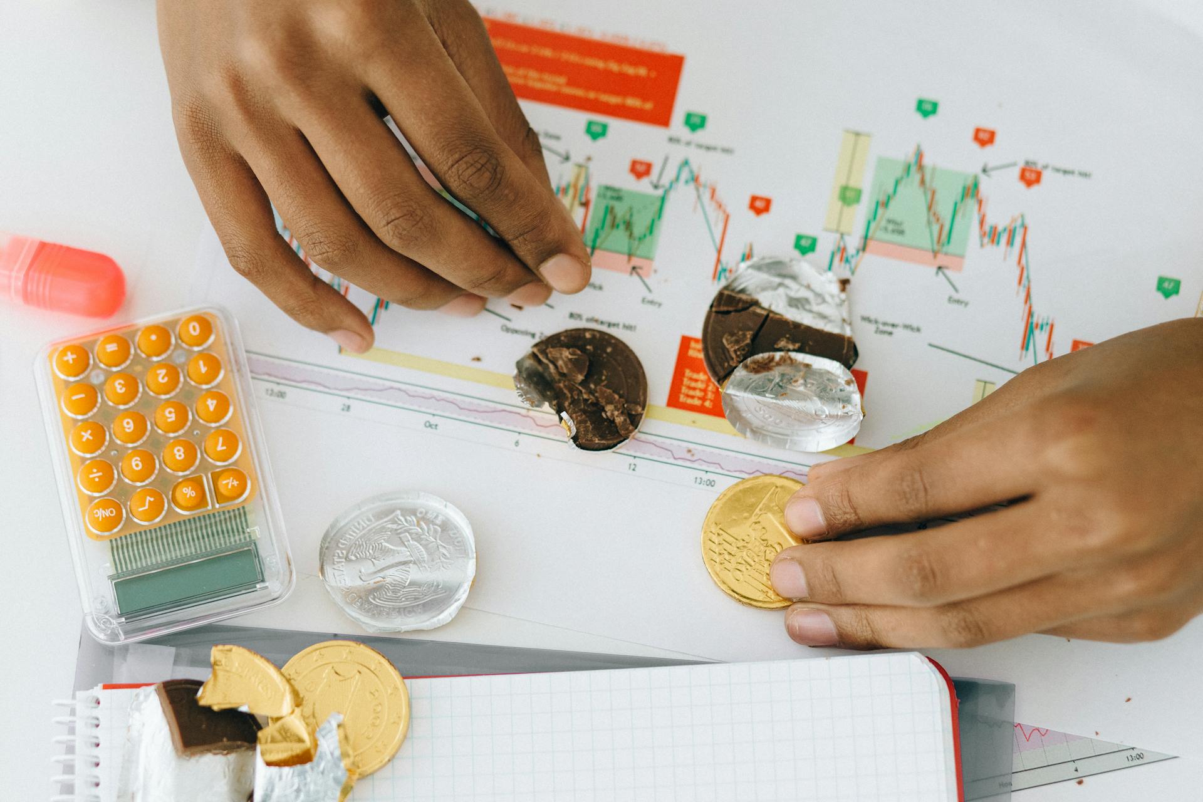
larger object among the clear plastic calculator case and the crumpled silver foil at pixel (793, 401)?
The clear plastic calculator case

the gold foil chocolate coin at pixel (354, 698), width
3.7 cm

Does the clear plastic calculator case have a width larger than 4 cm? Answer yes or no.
Yes

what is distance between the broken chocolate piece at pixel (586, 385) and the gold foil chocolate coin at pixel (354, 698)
11.1 cm

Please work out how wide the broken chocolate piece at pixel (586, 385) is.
3.9 cm

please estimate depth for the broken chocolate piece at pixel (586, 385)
32.9 cm

